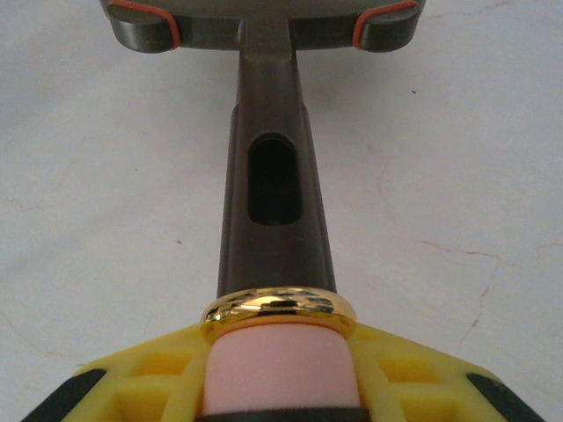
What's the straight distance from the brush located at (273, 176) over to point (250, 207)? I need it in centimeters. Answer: Around 1.1cm, point to point.
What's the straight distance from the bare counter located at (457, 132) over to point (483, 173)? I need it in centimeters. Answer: Around 2.9cm, point to point.
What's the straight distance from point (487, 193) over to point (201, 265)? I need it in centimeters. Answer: Around 16.0cm, point to point.
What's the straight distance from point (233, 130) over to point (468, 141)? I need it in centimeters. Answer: Around 16.0cm, point to point.
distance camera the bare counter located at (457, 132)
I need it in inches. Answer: Maybe 7.8in.
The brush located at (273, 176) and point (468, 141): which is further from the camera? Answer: That would be point (468, 141).
